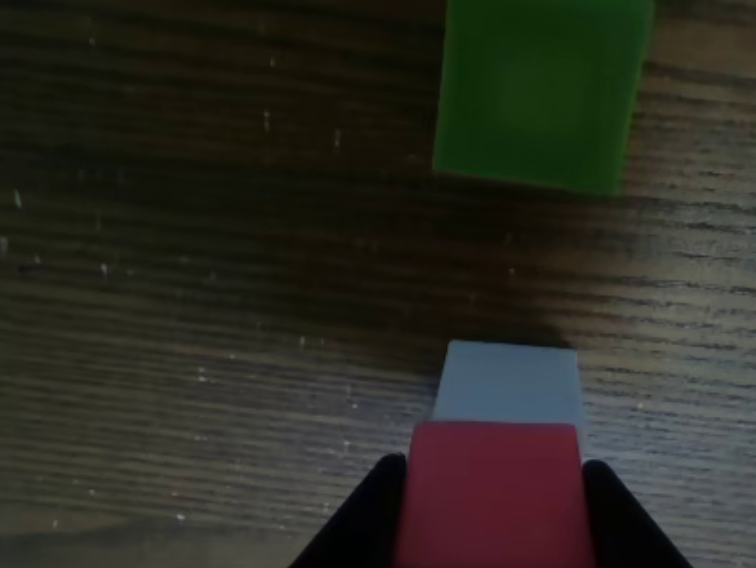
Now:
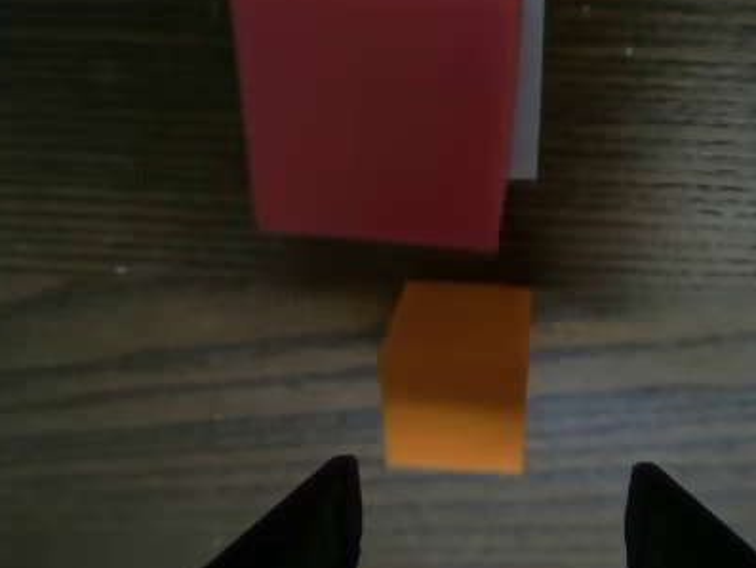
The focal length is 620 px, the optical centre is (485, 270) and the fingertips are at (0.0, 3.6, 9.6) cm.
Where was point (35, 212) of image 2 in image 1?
[112, 468]
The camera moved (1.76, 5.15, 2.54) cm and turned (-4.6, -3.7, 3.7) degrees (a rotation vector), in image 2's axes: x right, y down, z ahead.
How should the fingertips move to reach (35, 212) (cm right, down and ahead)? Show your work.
In image 1: (112, 468)
Lens distortion: small
Corrected for the turn = (112, 468) rotated by (4.6, 3.7, -3.7) degrees = (183, 430)
Disparity in y = 430 − 212 = 218 px
Pixels from centre = 430 − 270 = 160 px
Depth = (focal length × move down − pixels from centre × move ahead) / disparity = (620 × 5.15 − 160 × 2.54) / 218 = (3193 − 406.4) / 218 = 2786.6 / 218 = 12.8 cm
Right of the camera = (x − centre x) × depth / focal length = (35 − 485) × 12.8 / 620 = -9.3 cm
Down from the camera = (y − centre y) × depth / focal length = (212 − 270) × 12.8 / 620 = -1.2 cm
From the fingertips = (right, down, depth) − fingertips = (-9.3, -1.2, 12.8) − (0.0, 3.6, 9.6) = (-9.3, -4.8, 3.2) cm
Between the fingers? no
